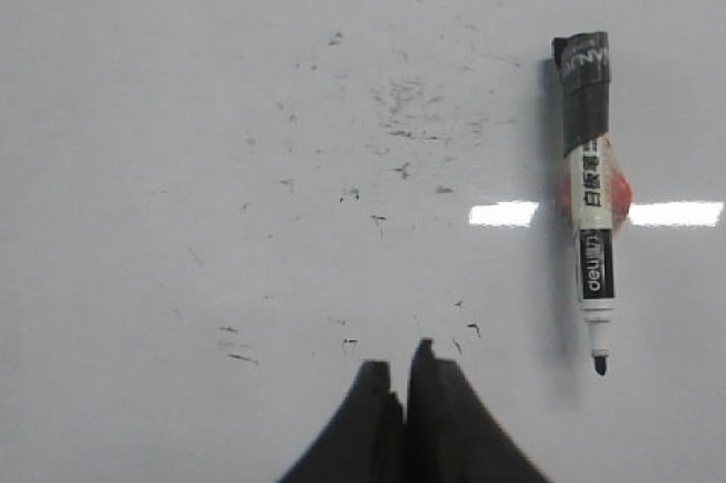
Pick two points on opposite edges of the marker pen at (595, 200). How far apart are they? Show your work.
True size ~ 12.1 cm
Edge pixels: (579, 34), (608, 328)
Size in pixels = sqrt((608 - 579)**2 + (328 - 34)**2) = 295 px
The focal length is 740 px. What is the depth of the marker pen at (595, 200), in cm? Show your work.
Depth = focal length * true size / size in pixels = 740 * 12.1 / 295 = 30.4 cm
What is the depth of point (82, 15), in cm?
33.4
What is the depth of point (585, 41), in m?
0.304
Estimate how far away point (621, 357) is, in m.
0.324
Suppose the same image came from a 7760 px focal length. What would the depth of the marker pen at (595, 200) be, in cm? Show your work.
Depth = focal length * true size / size in pixels = 7760 * 12.1 / 295 = 318.3 cm
